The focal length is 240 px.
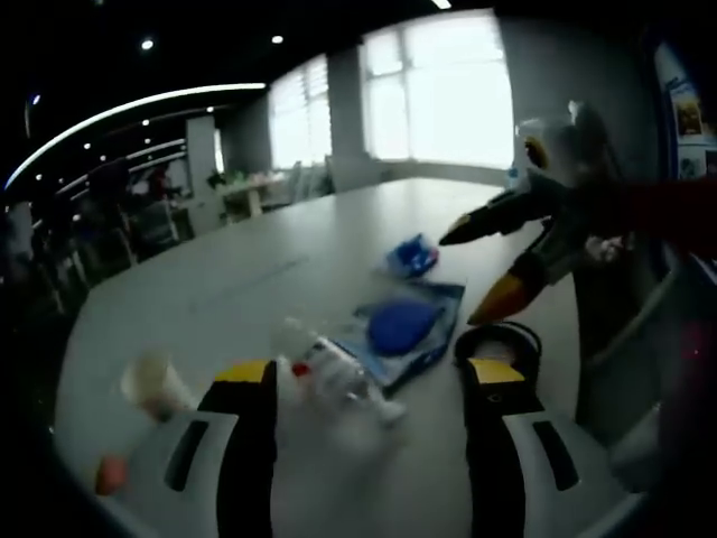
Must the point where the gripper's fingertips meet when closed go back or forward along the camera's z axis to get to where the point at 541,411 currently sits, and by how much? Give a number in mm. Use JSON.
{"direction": "back", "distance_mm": 69}

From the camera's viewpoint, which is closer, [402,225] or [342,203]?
[402,225]

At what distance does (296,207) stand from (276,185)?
2.254 metres

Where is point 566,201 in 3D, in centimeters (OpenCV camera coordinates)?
(15.5, -4.8, 13.4)

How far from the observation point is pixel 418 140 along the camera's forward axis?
7.485 ft

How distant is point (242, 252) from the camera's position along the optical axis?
1.995 ft

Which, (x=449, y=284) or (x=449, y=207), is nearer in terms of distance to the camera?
(x=449, y=284)

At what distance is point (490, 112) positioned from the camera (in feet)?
5.515

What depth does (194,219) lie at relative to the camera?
2290 mm

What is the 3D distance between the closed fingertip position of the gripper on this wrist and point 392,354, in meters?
0.156

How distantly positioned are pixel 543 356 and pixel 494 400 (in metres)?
0.247

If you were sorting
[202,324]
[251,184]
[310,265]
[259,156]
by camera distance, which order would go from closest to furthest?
[202,324] < [310,265] < [251,184] < [259,156]

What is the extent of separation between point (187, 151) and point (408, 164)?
4.639 meters

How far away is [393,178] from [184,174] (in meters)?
4.622

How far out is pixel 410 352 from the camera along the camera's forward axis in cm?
26.6

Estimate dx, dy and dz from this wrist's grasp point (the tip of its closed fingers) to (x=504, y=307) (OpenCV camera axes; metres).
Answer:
(0.098, -0.019, 0.020)

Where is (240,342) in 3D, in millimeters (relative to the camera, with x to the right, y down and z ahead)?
(-185, 115, 294)

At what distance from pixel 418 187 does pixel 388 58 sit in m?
2.007

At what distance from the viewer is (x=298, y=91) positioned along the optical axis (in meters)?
3.041

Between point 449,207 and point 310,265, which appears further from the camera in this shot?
point 449,207

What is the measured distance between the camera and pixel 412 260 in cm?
46.6

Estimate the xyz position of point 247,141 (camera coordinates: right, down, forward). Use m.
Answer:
(-2.626, -2.612, 4.187)

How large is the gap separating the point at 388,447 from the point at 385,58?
3.195 m

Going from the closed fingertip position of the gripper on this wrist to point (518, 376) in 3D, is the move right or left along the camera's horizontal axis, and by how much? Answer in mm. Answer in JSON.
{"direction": "right", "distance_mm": 69}

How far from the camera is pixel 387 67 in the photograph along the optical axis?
209.7 cm

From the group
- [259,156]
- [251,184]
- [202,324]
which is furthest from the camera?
[259,156]

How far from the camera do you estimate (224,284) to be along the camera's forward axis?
45.0 centimetres
